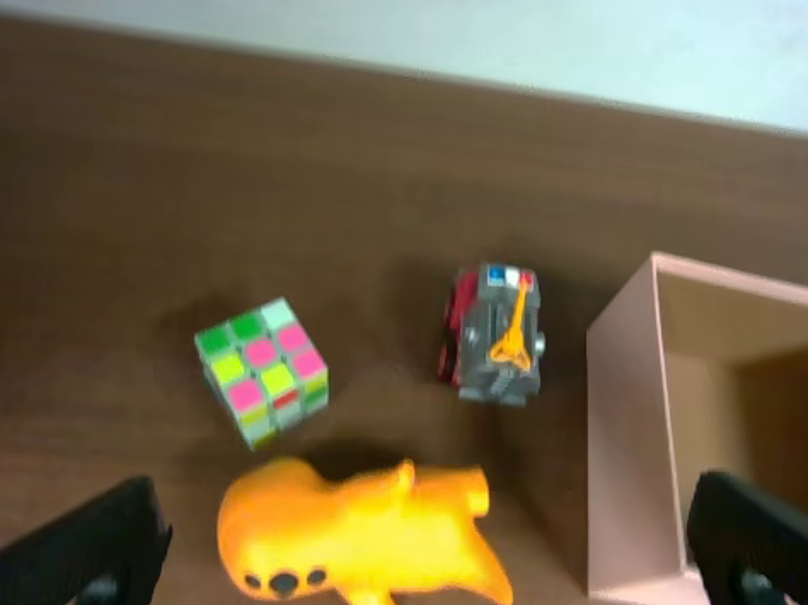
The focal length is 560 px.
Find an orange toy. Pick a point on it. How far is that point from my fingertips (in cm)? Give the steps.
Where the fingertips would meet: pixel (427, 504), depth ≈ 9.5 cm
Orange toy: pixel (355, 532), depth ≈ 26.7 cm
Forward = object depth - fingertip depth = 26.7 - 9.5 = 17.2 cm
Right of the fingertips ≈ -3.7 cm
Down from the fingertips ≈ 7.4 cm
Distance = sqrt(forward^2 + right^2 + down^2) = sqrt(17.2^2 + (-3.7)^2 + 7.4^2) = 19.1 cm
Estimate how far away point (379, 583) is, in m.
0.274
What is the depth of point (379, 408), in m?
0.367
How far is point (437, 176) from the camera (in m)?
0.494
